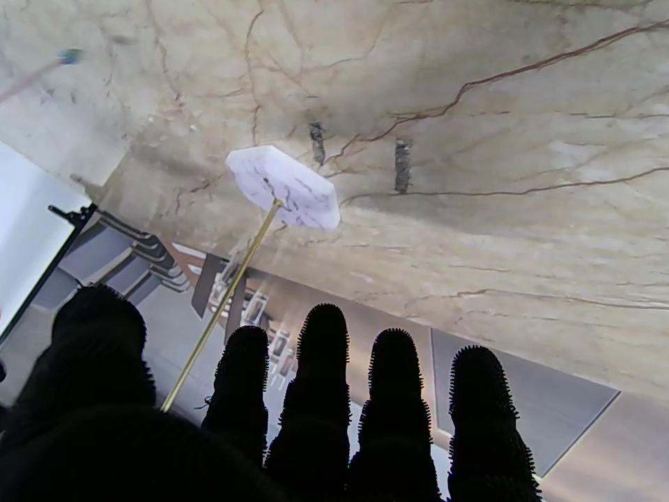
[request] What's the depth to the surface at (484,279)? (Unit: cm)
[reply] Around 30.4 centimeters
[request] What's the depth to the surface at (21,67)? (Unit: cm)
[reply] Around 32.7 centimeters
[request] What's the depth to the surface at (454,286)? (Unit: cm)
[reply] Around 34.1 centimeters
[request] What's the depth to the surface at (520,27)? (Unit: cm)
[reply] Around 12.7 centimeters
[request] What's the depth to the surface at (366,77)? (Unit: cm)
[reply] Around 17.3 centimeters
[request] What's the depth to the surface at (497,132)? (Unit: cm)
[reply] Around 16.9 centimeters
